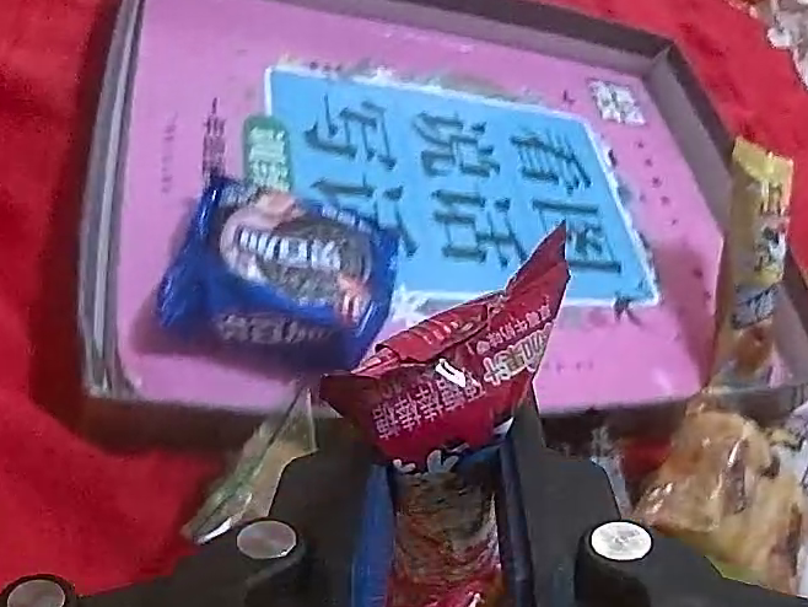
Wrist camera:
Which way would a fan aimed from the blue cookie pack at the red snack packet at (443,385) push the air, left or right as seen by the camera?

right

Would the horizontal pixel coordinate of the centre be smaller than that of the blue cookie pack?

no

